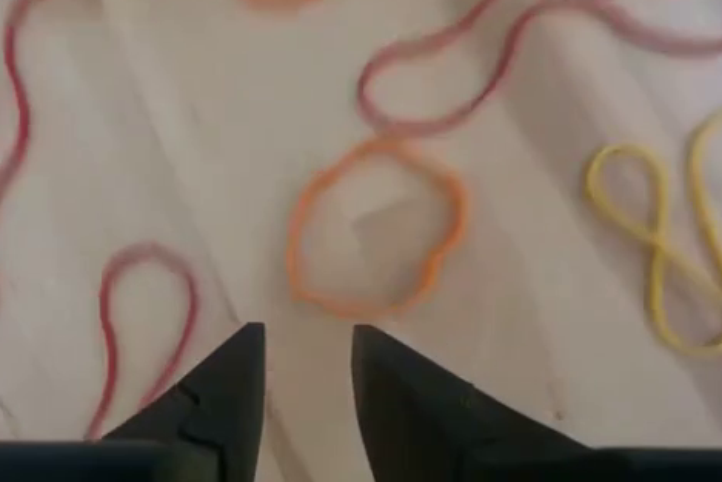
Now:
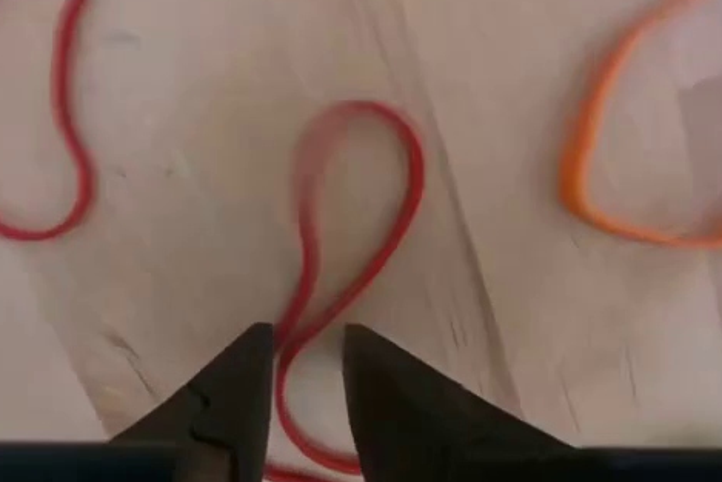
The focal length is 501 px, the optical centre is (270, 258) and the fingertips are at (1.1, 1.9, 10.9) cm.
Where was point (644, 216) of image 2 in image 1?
[344, 295]
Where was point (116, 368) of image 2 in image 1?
out of view
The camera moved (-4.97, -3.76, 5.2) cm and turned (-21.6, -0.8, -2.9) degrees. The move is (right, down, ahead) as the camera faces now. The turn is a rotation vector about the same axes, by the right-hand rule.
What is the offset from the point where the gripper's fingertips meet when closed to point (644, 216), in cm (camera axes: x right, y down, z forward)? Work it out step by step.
Same point in image 1: (344, 295)
Lens distortion: small
With the camera's turn undone = (344, 295) rotated by (21.6, 0.8, 2.9) degrees = (358, 105)
Disparity in x = 358 − 644 = -286 px
Pixels from centre = 358 − 270 = 88 px
Depth = (focal length × move right − pixels from centre × move ahead) / disparity = (501 × (-4.97) − 88 × 5.2) / (-286) = (-2489.97 − 457.6) / (-286) = -2947.57 / (-286) = 10.3 cm
Right of the camera = (x − centre x) × depth / focal length = (644 − 270) × 10.3 / 501 = 7.7 cm
Down from the camera = (y − centre y) × depth / focal length = (216 − 258) × 10.3 / 501 = -0.9 cm
From the fingertips = (right, down, depth) − fingertips = (7.7, -0.9, 10.3) − (1.1, 1.9, 10.9) = (6.6, -2.8, -0.6) cm
If I closed now, would that point be between the fingertips? no
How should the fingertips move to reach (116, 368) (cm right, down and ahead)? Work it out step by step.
Same point in image 1: out of view, so can't triangulate
Depth ≈ 11.2 cm
Right of the camera = (x − centre x) × depth / focal length = (116 − 270) × 11.2 / 501 = -3.4 cm
Down from the camera = (y − centre y) × depth / focal length = (368 − 258) × 11.2 / 501 = 2.5 cm
From the fingertips = (right, down, depth) − fingertips = (-3.4, 2.5, 11.2) − (1.1, 1.9, 10.9) = (-4.5, 0.6, 0.3) cm
If I closed now, would that point be between the fingertips? maybe
